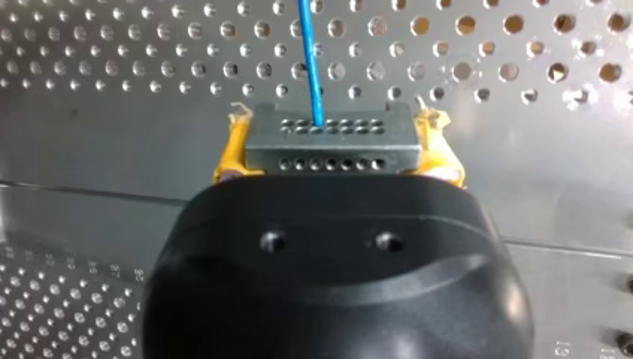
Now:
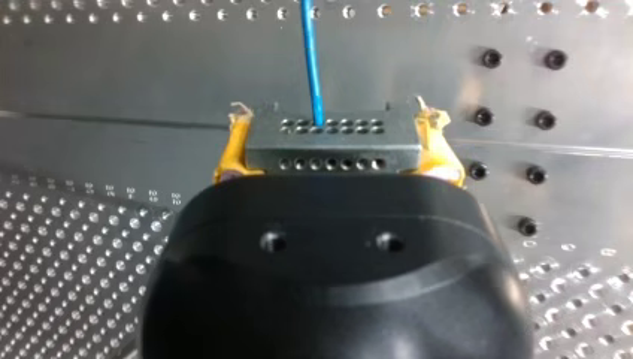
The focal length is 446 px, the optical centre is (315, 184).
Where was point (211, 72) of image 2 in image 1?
hidden
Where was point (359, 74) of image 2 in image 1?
[491, 166]
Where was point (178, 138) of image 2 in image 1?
hidden
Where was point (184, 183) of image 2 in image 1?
hidden
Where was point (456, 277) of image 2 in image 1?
on the gripper
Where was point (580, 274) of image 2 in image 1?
out of view
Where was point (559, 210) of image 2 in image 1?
out of view
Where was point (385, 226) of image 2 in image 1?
on the gripper
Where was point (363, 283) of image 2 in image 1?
on the gripper
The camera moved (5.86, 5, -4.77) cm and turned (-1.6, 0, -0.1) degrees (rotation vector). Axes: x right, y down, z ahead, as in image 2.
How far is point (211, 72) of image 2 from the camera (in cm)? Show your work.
Match in image 1: hidden, so can't triangulate
Depth ≈ 29.2 cm
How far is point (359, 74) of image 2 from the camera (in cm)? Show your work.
Match in image 1: (491, 166)
Lens distortion: small
Corrected for the turn = (491, 166) rotated by (1.6, 0, 0.1) degrees = (491, 154)
Disparity in x = 491 - 359 = 132 px
Pixels from centre = 491 - 315 = 176 px
Depth = (focal length * move right - pixels from centre * move ahead) / disparity = (446 * 5.86 - 176 * (-4.77)) / 132 = (2613.56 - (-839.52)) / 132 = 3453.08 / 132 = 26.2 cm
